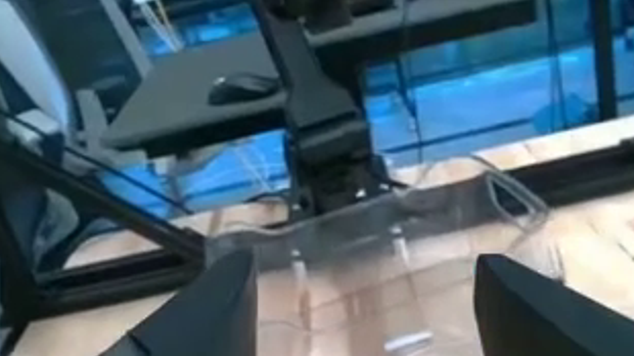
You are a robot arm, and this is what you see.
Let me know the depth of point (360, 281). Use centimeters. Just the number.
65.6

What's the depth of point (228, 354) in this frame? Use centimeters. Just the number.
7.8

Need the camera-distance difference: point (254, 68) minus point (289, 205). Use centimeters. Just the number.
50.5

How far does point (426, 197) sit from point (563, 258)? Use centimeters. Just the number.
15.4

Depth to point (426, 197), please. Use centimeters. Just the number.
70.2

What distance separates point (303, 344) from the camera? Use centimeters. Just the number.
58.7

What's the camera's distance to point (563, 258)? Use centimeters. Just the number.
61.2

